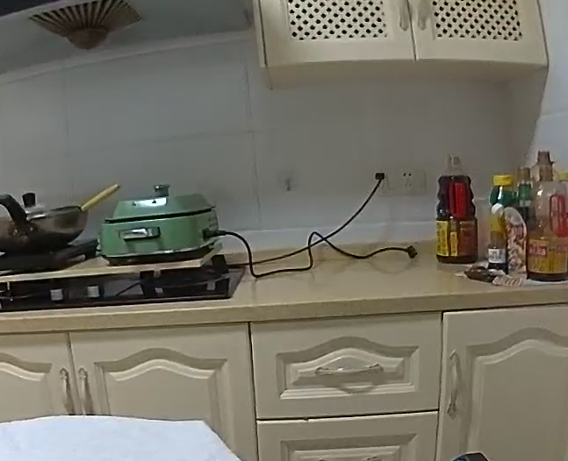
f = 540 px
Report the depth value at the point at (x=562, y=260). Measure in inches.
43.4 in
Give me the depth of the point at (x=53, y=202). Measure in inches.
65.5 in
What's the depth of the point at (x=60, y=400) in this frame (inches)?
44.0 in
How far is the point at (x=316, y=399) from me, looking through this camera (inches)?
43.1 in
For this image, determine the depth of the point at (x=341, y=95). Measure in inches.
63.3 in
